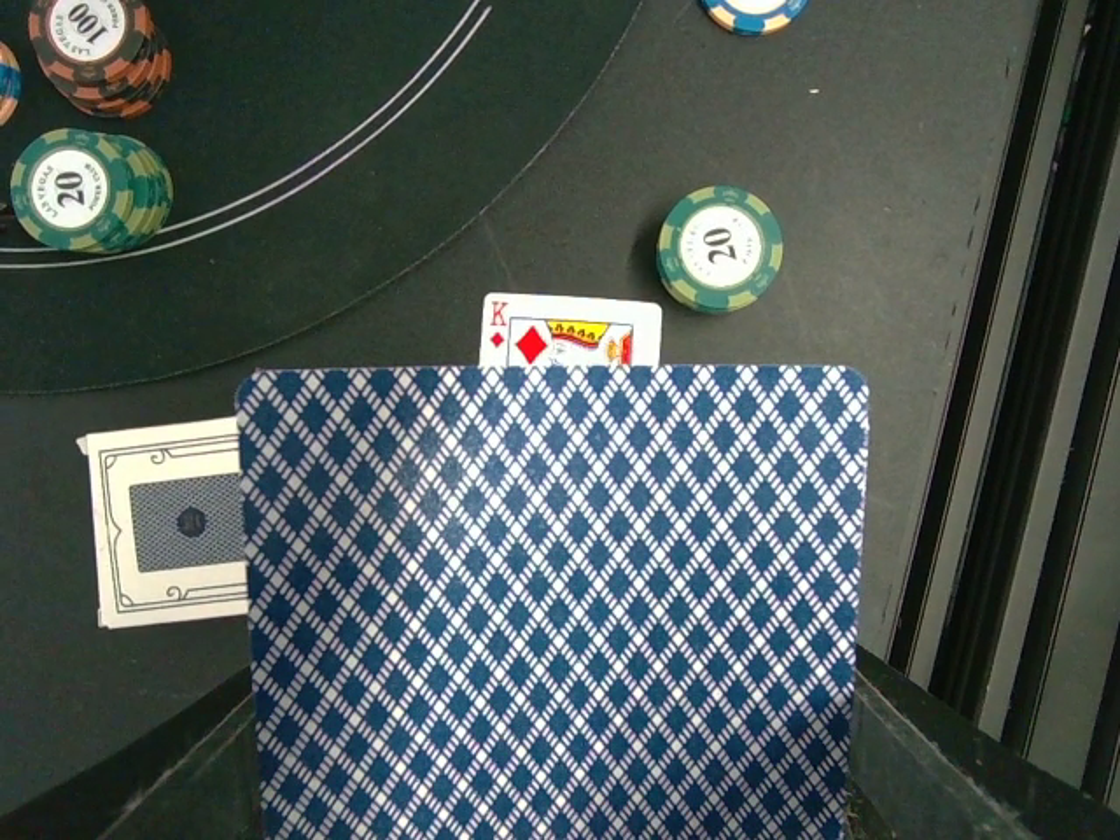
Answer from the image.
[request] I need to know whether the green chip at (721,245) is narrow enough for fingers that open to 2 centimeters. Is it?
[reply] no
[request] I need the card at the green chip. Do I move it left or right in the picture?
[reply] right
